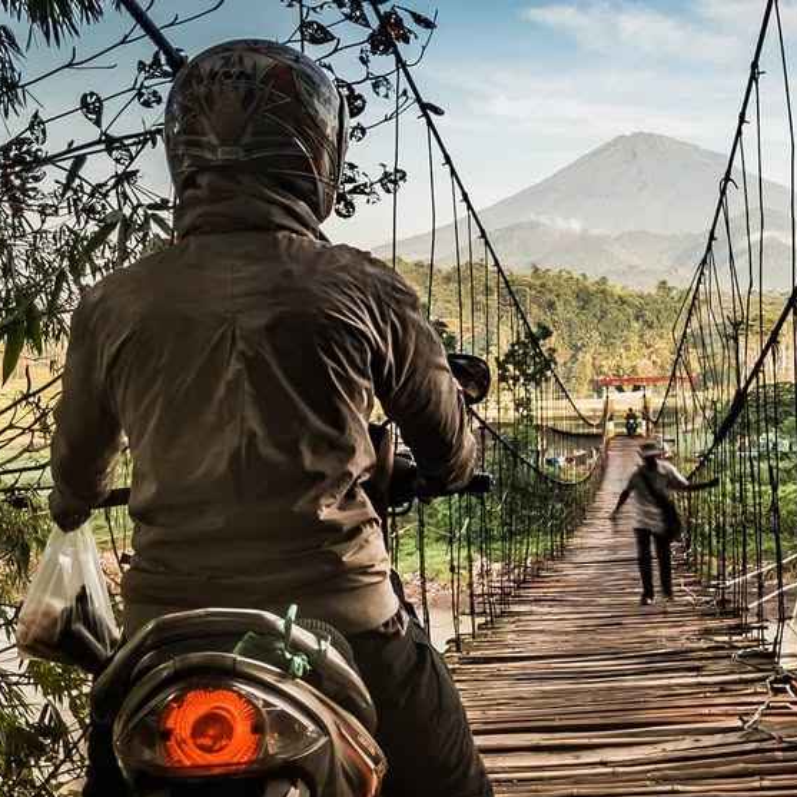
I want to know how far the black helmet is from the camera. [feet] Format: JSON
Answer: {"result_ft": 6.3}
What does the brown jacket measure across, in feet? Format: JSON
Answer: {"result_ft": 1.9}
